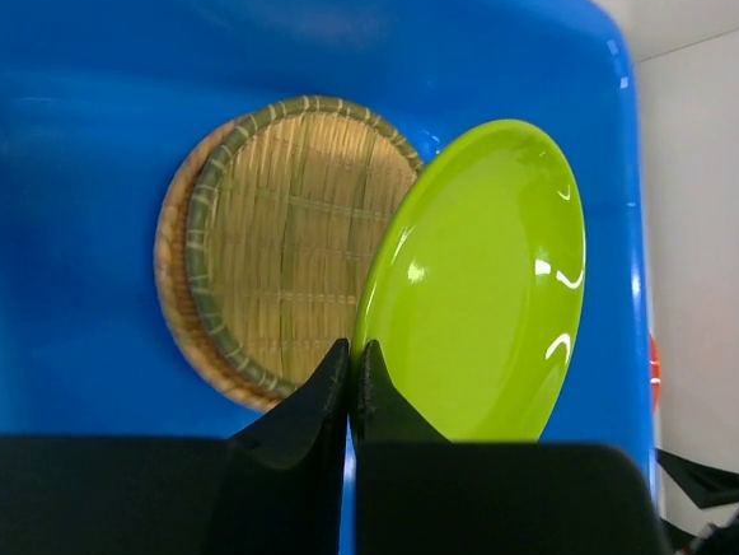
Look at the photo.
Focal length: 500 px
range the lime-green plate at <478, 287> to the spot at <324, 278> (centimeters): 12.4
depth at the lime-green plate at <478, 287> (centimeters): 20.3
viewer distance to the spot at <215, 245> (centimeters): 25.3
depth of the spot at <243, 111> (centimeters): 28.7
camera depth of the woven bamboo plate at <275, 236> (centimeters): 28.3
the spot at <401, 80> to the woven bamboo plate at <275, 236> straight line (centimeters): 12.0
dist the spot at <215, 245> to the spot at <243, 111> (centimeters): 8.6
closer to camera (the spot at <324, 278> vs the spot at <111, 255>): spot at <111, 255>
